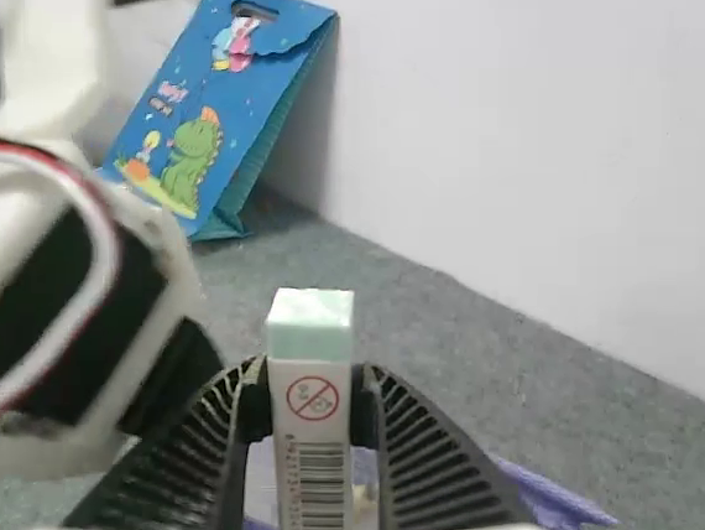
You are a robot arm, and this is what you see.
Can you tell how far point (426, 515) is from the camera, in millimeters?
83 mm
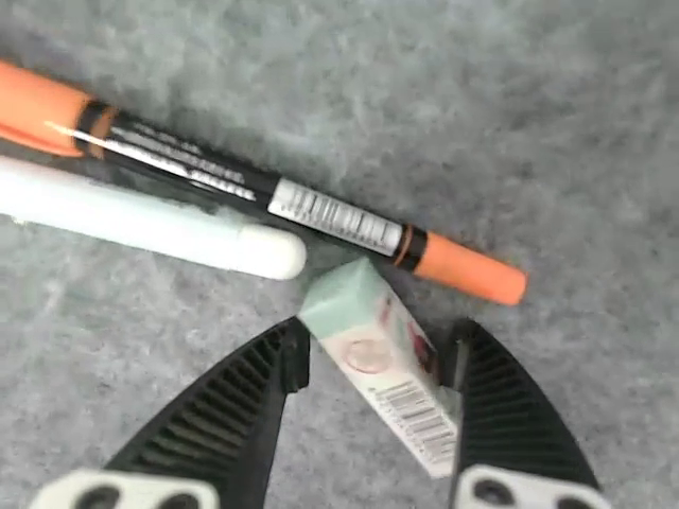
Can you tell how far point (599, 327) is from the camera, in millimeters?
149 mm
